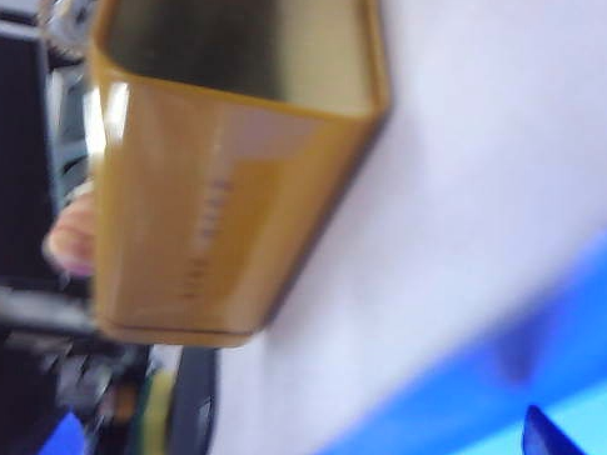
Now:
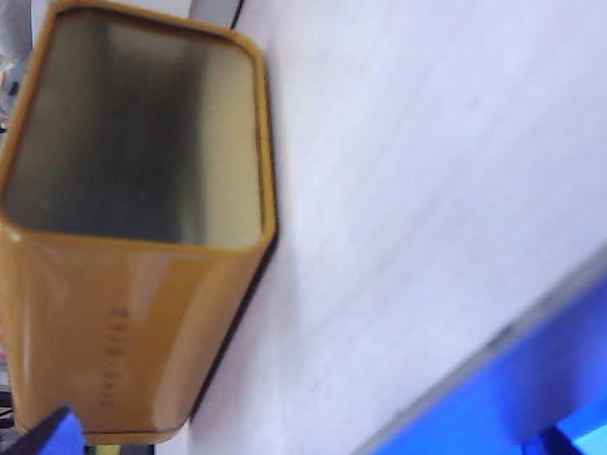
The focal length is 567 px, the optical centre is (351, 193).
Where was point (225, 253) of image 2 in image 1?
[336, 119]
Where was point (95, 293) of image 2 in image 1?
[194, 158]
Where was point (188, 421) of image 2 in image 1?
[264, 328]
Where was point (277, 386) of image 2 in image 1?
[385, 262]
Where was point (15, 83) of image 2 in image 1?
[83, 8]
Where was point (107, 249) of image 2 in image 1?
[212, 102]
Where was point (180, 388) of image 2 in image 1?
[263, 284]
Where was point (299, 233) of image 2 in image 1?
[419, 94]
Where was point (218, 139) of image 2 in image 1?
[320, 7]
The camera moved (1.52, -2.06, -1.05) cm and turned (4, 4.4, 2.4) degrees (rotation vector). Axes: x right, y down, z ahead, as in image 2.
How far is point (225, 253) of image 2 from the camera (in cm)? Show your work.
In image 1: (336, 119)
Lens distortion: small
Without the rotation = (336, 119) rotated by (-4, -4.4, -2.4) degrees = (290, 160)
Parallax in y = 160 - 253 = -93 px
Pixels from centre = 160 - 193 = -33 px
Depth = (focal length * move down - pixels from centre * move ahead) / parallax = (567 * (-2.06) - (-33) * (-1.05)) / (-93) = (-1168.02 - 34.65) / (-93) = -1202.67 / (-93) = 12.9 cm
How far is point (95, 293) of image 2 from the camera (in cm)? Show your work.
In image 1: (194, 158)
Lens distortion: small
Without the rotation = (194, 158) rotated by (-4, -4.4, -2.4) degrees = (146, 205)
Parallax in y = 205 - 293 = -88 px
Pixels from centre = 205 - 193 = 12 px
Depth = (focal length * move down - pixels from centre * move ahead) / parallax = (567 * (-2.06) - 12 * (-1.05)) / (-88) = (-1168.02 - (-12.6)) / (-88) = -1155.42 / (-88) = 13.1 cm
